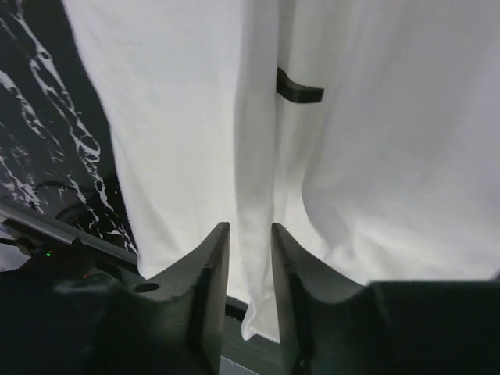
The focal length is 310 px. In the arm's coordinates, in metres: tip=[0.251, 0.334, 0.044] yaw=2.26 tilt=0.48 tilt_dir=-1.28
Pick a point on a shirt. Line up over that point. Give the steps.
Shirt: at (180, 116)
Where the gripper would land: (269, 200)
Offset right in the picture: about -0.057 m
Offset up in the picture: about 0.035 m
Picture right, in the arm's axes = (cos(yaw), sin(yaw)) = (cos(2.26), sin(2.26)) = (-0.636, 0.772)
Picture up, in the arm's axes = (-sin(yaw), cos(yaw)) = (-0.772, -0.636)
Move = offset right * picture right + offset up * picture up = -0.057 * (-0.636, 0.772) + 0.035 * (-0.772, -0.636) = (0.009, -0.066) m
New position = tip + move = (0.251, 0.334) + (0.009, -0.066) = (0.260, 0.268) m
Distance to move = sqrt(0.009^2 + (-0.066)^2) = 0.067 m
Lined up before moving (within 0.02 m)? 0.067 >= 0.02, so no
